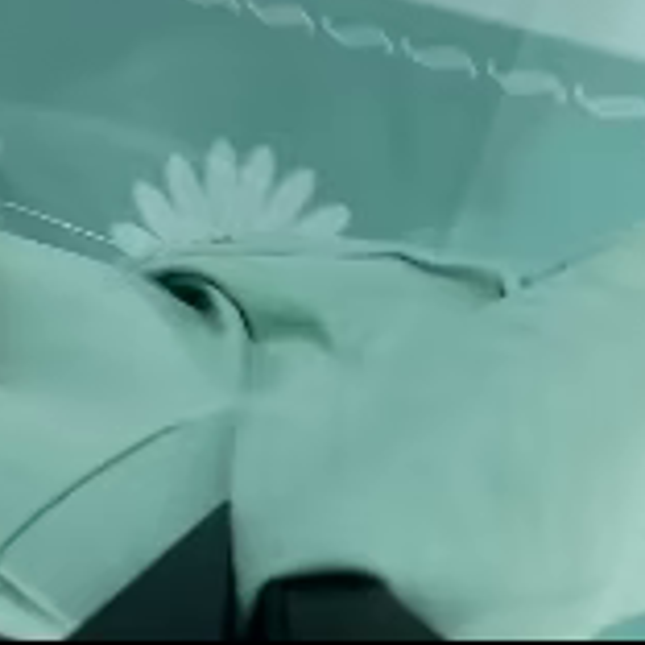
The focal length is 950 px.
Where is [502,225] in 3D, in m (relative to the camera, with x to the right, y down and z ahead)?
(0.072, -0.039, 0.388)

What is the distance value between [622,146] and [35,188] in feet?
0.848

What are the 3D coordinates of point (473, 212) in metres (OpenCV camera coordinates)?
(0.061, -0.044, 0.391)

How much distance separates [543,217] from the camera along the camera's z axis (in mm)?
384

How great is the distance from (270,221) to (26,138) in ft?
0.420

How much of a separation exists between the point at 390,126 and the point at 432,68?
28 millimetres

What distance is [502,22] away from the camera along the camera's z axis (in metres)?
0.388

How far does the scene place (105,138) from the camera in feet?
1.421

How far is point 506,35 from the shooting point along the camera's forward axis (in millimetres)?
387

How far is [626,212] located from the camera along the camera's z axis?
0.377 m

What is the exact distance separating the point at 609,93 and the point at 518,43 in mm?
40

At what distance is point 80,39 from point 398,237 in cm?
17.5

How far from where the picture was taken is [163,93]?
0.425 metres

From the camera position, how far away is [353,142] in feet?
1.324

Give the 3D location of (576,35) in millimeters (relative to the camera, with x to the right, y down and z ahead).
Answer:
(98, -111, 381)

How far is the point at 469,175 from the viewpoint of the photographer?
392 millimetres

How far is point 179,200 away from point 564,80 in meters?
0.169

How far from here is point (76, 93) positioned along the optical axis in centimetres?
43.5
